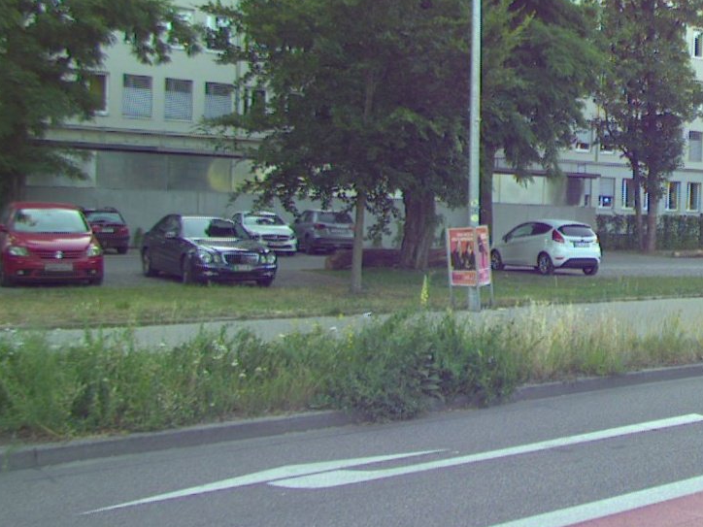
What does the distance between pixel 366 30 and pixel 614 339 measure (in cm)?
842

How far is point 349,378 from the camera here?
8.22 m

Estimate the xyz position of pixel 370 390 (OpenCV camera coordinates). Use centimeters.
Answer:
(18, 99, 792)

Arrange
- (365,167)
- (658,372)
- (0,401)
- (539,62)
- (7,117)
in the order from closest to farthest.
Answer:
(0,401)
(658,372)
(365,167)
(539,62)
(7,117)

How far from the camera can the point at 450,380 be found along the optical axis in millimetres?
8595

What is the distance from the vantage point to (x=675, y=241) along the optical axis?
154ft

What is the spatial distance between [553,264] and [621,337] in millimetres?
14776

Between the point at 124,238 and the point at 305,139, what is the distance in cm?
1475

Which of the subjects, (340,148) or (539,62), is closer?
(340,148)

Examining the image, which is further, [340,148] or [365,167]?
[340,148]

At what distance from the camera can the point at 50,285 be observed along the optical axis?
1953cm

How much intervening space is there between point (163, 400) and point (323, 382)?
131cm

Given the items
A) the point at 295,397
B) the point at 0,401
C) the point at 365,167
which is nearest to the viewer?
the point at 0,401

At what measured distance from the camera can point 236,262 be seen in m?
20.2

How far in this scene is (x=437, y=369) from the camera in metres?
8.65

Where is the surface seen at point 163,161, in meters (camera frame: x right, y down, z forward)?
(-6.67, -3.64, 37.32)

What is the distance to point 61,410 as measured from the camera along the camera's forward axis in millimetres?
7291

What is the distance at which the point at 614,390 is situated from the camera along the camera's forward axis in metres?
8.94

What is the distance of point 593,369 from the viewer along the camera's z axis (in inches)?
374

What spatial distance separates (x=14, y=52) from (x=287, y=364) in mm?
28590

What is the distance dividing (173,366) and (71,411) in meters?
0.79

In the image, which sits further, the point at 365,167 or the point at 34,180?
the point at 34,180

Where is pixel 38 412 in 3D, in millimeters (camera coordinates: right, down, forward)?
(-2102, 988, 7268)
